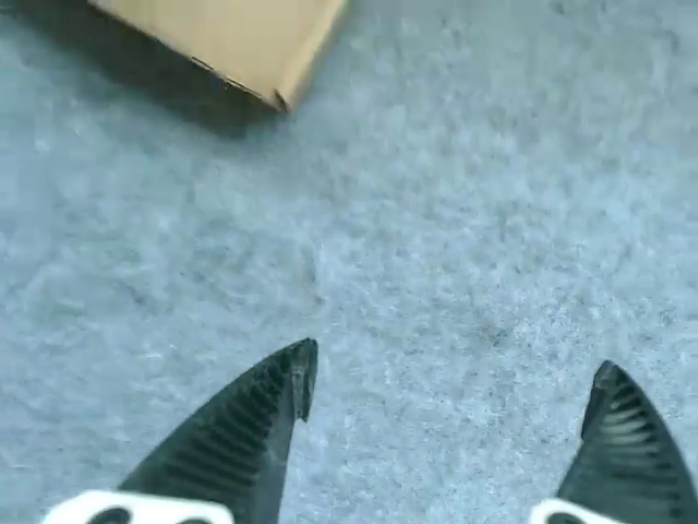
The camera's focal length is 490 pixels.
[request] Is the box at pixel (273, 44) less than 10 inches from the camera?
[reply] yes
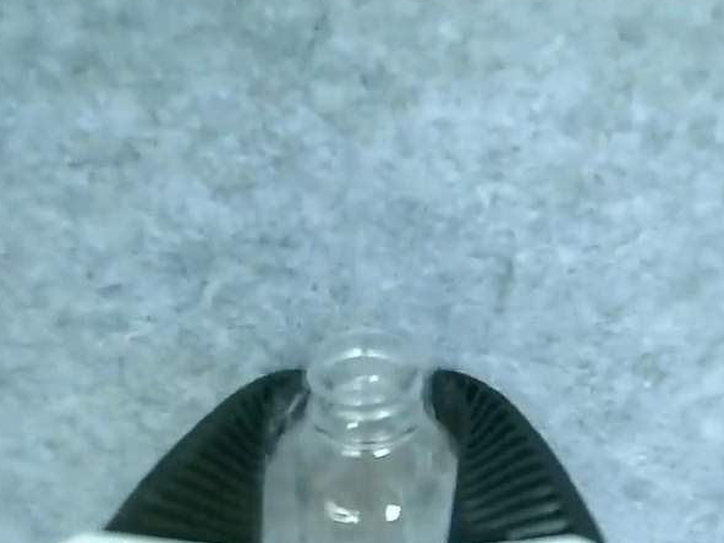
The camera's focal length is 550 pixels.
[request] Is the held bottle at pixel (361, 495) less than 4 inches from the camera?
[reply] no
